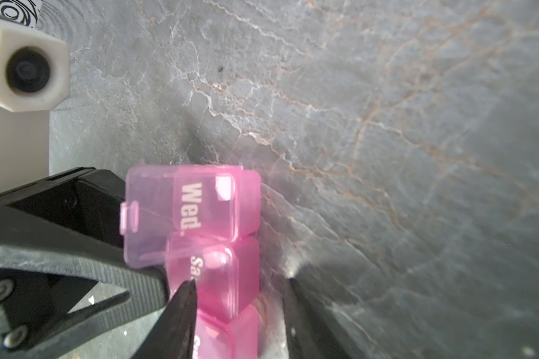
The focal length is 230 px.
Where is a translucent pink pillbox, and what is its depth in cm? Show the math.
Location: (192, 201)
Edges: (120, 216), (259, 217)
Size in pixels = √((259 - 120)² + (217 - 216)²) = 139 px
Physical size ≈ 5.6 cm
Depth = focal length × physical size / size in pixels = 230 × 5.6 / 139 = 9.3 cm
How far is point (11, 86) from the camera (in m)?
0.10
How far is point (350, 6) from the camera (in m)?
0.09
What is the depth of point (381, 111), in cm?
8.1
